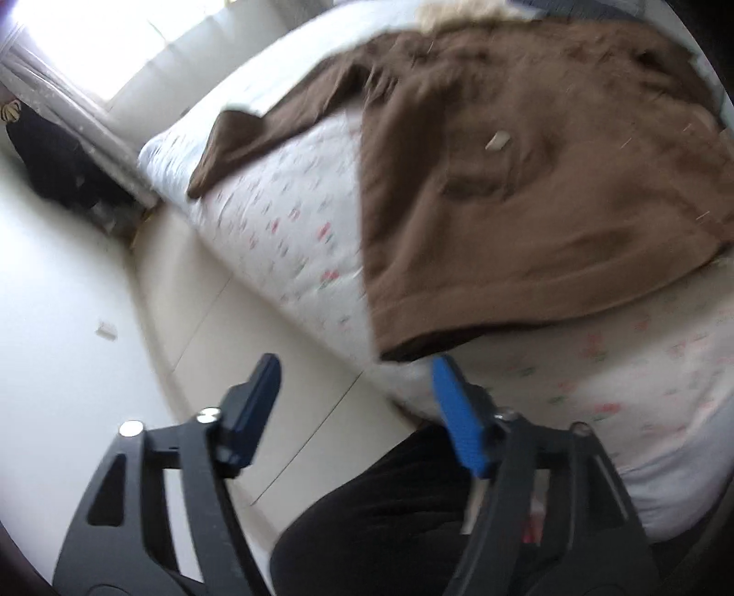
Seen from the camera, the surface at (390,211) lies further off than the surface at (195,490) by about 5.9 inches.
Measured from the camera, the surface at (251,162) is 13.4 inches away.
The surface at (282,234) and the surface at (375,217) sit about 4.0 inches from each other.
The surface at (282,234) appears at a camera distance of 10.0 inches.
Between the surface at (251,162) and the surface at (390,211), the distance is 10.0 inches.
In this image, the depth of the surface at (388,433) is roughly 22.1 inches.
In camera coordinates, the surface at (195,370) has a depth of 32.6 inches.
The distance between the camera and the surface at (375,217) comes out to 7.7 inches.
